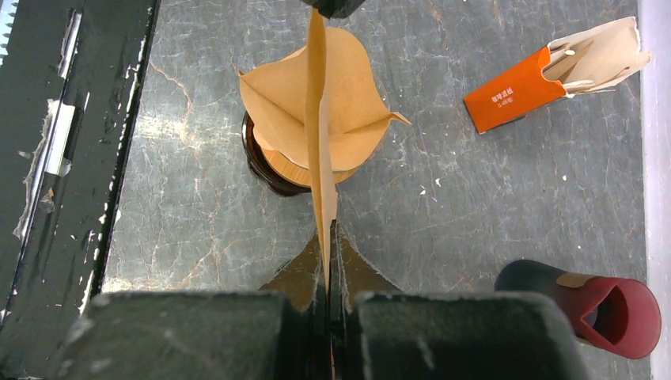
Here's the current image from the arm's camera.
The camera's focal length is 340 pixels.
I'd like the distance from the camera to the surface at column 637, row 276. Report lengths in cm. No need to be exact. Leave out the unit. 49
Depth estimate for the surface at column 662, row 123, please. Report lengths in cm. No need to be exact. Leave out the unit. 54
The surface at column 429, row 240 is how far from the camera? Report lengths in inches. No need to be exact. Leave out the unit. 16
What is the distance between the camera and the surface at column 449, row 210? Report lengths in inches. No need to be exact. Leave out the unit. 17
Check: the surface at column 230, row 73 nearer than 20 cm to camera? no
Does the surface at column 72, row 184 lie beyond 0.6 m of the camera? no
